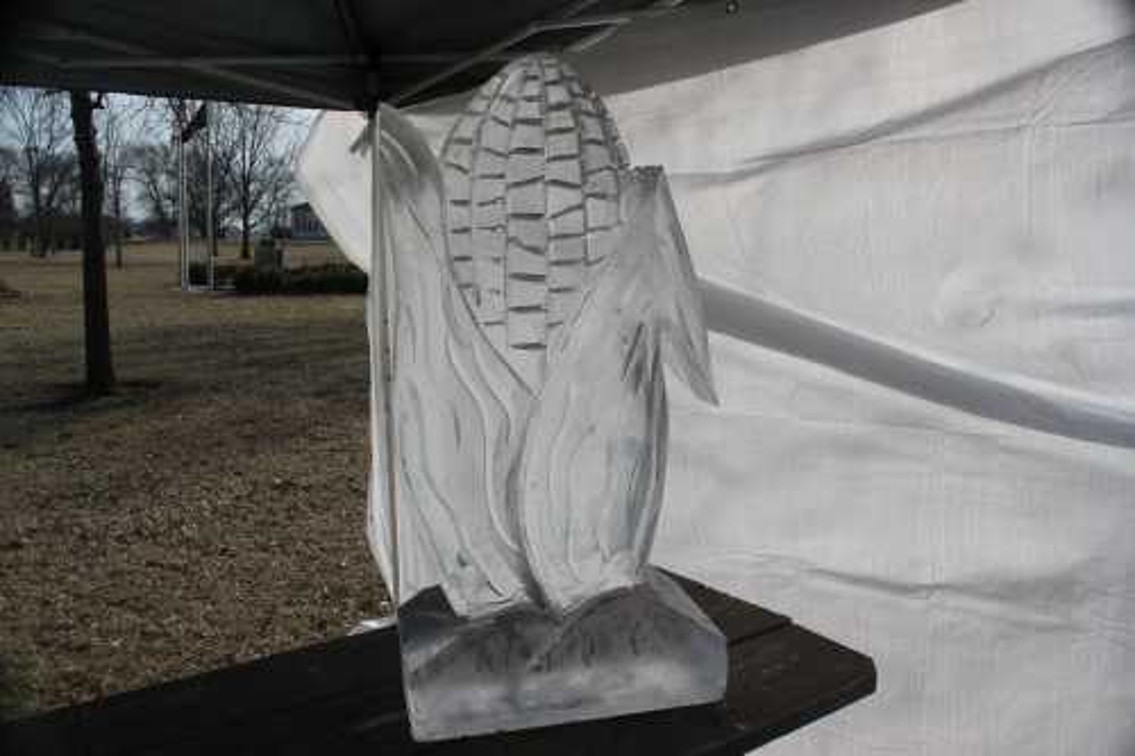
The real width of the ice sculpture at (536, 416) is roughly fifty-one centimetres.
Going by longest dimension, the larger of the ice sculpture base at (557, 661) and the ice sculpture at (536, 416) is the ice sculpture.
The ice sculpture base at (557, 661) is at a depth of two hundred nine centimetres.
